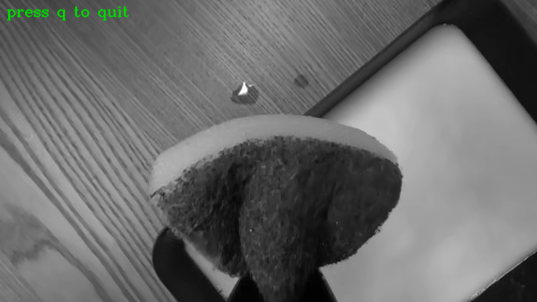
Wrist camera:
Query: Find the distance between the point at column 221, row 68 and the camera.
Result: Roughly 25.7 cm
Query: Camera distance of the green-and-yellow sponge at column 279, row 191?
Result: Roughly 7.5 cm
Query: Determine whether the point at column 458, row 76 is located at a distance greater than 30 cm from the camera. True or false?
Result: False
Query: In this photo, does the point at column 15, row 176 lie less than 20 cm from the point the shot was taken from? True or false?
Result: False
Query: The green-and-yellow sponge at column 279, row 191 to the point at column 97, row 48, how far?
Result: Roughly 24.6 cm
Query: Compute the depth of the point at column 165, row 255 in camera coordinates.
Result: Roughly 23.2 cm
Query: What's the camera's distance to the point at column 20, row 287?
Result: Roughly 28.0 cm
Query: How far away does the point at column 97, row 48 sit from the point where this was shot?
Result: Roughly 26.6 cm
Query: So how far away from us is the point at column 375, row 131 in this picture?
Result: Roughly 24.5 cm
